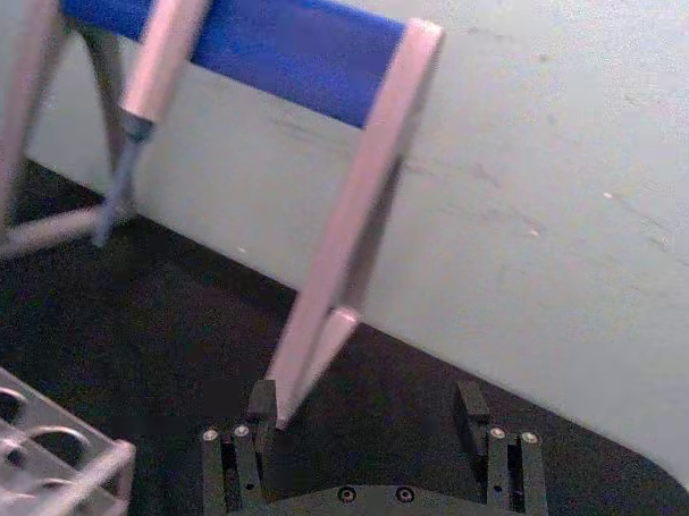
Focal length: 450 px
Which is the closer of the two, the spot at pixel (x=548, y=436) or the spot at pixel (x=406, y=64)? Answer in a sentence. It looks like the spot at pixel (x=406, y=64) is nearer.
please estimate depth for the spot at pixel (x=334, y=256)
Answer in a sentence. I'd say 286mm.
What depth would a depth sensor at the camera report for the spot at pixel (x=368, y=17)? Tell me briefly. 269mm.
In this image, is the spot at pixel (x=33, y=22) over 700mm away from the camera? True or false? False.
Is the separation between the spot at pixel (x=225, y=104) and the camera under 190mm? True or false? False.
